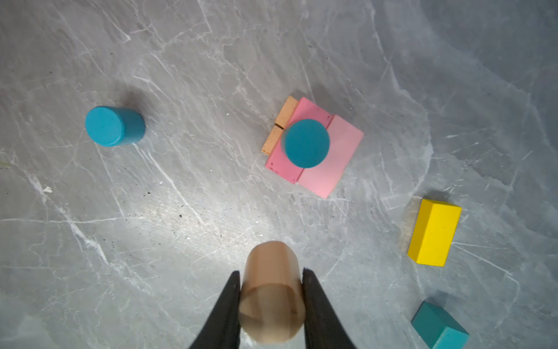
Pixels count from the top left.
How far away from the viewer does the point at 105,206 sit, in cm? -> 19 cm
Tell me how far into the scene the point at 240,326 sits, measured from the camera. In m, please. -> 0.09 m
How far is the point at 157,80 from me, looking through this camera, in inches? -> 7 in
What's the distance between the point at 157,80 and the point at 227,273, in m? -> 0.19 m
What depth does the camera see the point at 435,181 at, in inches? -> 8 in
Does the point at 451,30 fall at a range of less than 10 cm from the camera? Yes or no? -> no
